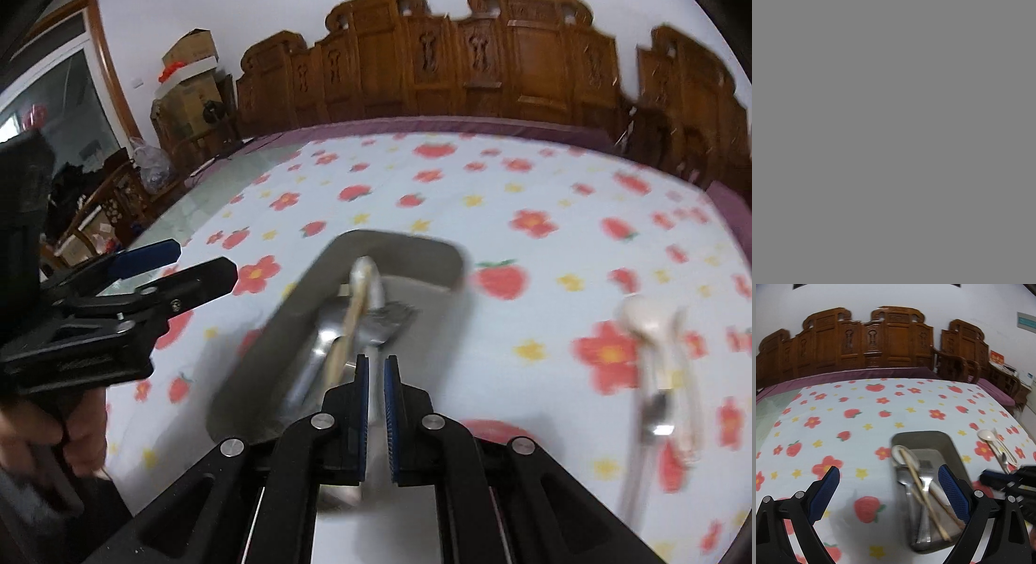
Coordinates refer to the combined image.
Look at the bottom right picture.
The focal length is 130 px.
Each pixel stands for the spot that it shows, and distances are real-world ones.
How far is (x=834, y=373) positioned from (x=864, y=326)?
531 mm

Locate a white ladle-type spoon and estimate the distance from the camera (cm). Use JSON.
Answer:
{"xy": [986, 435], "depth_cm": 31.9}

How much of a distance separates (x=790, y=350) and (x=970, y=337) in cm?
196.7

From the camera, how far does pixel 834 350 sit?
1.014 m

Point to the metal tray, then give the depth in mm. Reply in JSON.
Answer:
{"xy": [952, 448], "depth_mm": 239}

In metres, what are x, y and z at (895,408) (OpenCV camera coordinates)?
(-0.002, -0.049, 0.416)

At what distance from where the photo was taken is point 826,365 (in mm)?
1053

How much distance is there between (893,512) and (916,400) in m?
0.374

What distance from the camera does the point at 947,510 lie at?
182mm

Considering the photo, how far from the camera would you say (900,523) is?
0.539 ft

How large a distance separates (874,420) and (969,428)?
0.287 meters

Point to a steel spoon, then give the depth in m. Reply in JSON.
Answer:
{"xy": [907, 482], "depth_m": 0.213}

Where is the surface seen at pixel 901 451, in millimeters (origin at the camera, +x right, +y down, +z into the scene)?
(11, 53, 253)

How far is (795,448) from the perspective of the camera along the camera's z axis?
0.261 meters

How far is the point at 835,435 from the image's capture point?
309mm

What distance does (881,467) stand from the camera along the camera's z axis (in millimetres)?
250

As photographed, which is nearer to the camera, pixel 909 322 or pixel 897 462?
pixel 897 462

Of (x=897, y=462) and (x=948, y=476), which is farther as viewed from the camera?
(x=897, y=462)

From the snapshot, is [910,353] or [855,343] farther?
[910,353]

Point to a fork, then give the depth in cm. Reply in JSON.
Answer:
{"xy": [925, 474], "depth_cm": 22.1}

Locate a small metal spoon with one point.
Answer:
[1004,459]

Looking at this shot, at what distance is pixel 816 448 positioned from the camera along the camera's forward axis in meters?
0.269

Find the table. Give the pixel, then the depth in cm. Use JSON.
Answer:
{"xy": [850, 439], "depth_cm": 30.2}
